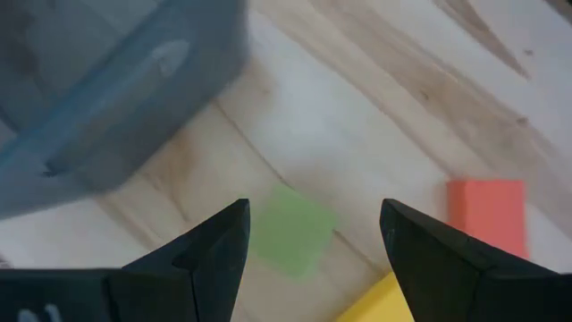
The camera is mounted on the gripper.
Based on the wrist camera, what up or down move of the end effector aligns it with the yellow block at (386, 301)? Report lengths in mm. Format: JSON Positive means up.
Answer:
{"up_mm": -49}
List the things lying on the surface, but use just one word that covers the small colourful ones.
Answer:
Blocks
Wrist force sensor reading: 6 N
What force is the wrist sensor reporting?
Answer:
6 N
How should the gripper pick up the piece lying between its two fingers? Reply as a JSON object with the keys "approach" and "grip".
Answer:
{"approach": "lower straight down with the fingers open on either side of it", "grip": "close gently on two opposite sides"}
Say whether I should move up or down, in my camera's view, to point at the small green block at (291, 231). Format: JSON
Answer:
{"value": "down"}
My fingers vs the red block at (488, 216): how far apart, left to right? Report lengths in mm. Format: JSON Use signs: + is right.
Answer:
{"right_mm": 81}
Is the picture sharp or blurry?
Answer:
The picture is rather blurry, with soft edges on most things.
